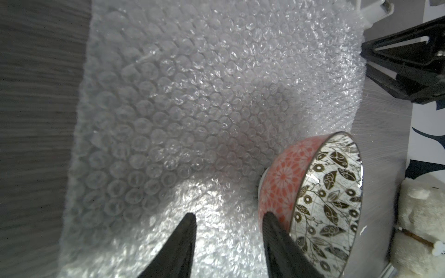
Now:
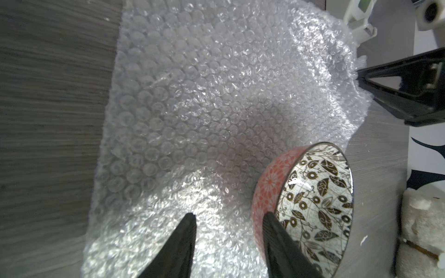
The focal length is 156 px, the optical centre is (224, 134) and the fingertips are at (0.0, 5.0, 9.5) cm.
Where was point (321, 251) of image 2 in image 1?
[327, 247]
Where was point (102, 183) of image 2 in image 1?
[78, 178]
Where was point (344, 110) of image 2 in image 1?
[350, 98]
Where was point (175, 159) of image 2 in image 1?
[168, 150]
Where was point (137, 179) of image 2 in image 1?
[123, 173]
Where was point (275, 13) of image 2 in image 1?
out of view
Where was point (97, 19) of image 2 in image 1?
out of view
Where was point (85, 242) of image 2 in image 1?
[60, 250]
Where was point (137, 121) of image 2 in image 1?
[120, 103]
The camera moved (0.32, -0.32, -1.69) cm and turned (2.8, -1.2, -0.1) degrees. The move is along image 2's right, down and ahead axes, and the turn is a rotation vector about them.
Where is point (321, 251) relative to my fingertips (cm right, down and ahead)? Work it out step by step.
In image 1: (327, 247)
Lens distortion: small
With the camera's turn undone = (327, 247) rotated by (-2.8, 1.2, 0.1) degrees = (336, 261)
Disparity in x = 336 - 321 = 15 px
Pixels from centre = 336 - 224 = 112 px
Depth = (focal length * move right - pixels from centre * move ahead) / disparity = (156 * 0.32 - 112 * (-1.69)) / 15 = (49.92 - (-189.28)) / 15 = 239.2 / 15 = 15.9 cm
Right of the camera ≈ 9.8 cm
Down from the camera ≈ 11.2 cm
From the fingertips = (right, down, depth) - fingertips = (9.8, 11.2, 15.9) - (0.0, 5.0, 9.5) = (9.8, 6.2, 6.4) cm
Would closing now pinch that exact spot? no
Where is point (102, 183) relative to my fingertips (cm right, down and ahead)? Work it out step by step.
In image 1: (78, 178)
Lens distortion: small
With the camera's turn undone = (78, 178) rotated by (-2.8, 1.2, 0.1) degrees = (82, 185)
Disparity in x = 82 - 102 = -20 px
Pixels from centre = 82 - 224 = -142 px
Depth = (focal length * move right - pixels from centre * move ahead) / disparity = (156 * 0.32 - (-142) * (-1.69)) / (-20) = (49.92 - 239.98) / (-20) = -190.06 / (-20) = 9.5 cm
Right of the camera ≈ -7.5 cm
Down from the camera ≈ 2.8 cm
From the fingertips = (right, down, depth) - fingertips = (-7.5, 2.8, 9.5) - (0.0, 5.0, 9.5) = (-7.5, -2.2, 0.0) cm
Would closing now pinch that exact spot? no
